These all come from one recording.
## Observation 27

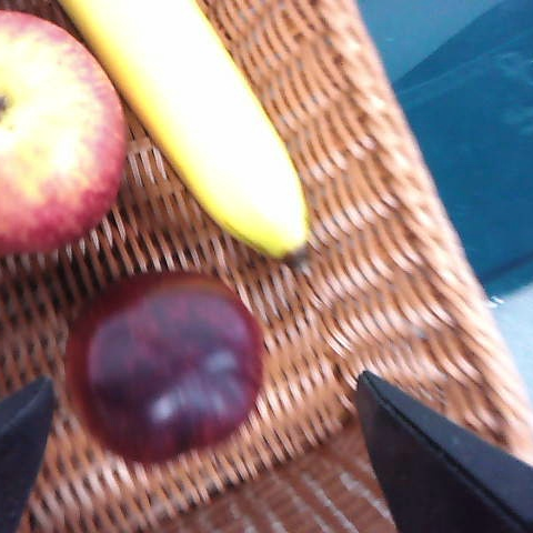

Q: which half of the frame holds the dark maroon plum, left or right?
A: Left.
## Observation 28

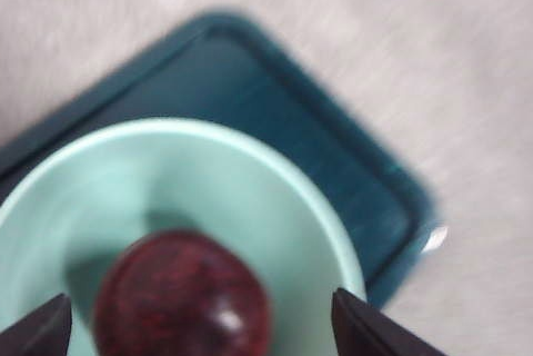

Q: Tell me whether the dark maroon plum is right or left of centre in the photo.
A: Left.
